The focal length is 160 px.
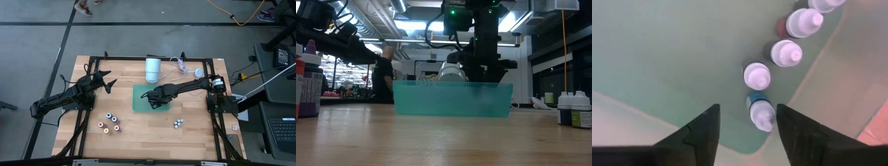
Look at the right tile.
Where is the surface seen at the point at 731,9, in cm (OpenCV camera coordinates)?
(-0.7, -5.8, 12.7)

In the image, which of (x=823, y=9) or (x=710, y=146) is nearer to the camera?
(x=710, y=146)

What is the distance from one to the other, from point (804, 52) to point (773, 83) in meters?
0.036

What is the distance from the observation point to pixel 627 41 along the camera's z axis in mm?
128

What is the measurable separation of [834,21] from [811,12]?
58mm

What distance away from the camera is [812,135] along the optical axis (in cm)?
6.1

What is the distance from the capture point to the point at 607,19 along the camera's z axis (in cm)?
12.4

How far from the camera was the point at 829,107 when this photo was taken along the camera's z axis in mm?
151

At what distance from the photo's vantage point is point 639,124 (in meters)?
0.146

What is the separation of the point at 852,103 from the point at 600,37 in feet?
0.744

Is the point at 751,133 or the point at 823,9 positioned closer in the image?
the point at 823,9

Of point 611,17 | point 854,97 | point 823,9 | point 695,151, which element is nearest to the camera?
point 695,151

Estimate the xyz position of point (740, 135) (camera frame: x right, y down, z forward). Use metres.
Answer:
(0.000, 0.050, 0.153)

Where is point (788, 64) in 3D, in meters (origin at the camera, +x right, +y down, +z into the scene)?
(0.030, -0.012, 0.101)

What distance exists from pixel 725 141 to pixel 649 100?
79mm

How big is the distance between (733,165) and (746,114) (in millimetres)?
57

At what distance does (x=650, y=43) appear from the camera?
0.130 metres

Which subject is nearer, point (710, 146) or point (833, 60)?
point (710, 146)

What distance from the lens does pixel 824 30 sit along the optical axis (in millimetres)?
134

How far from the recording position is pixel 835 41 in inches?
5.40

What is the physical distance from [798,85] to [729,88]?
62 mm

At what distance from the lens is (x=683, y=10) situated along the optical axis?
12.5 centimetres

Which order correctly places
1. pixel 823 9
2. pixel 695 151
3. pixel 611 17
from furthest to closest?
pixel 611 17
pixel 823 9
pixel 695 151
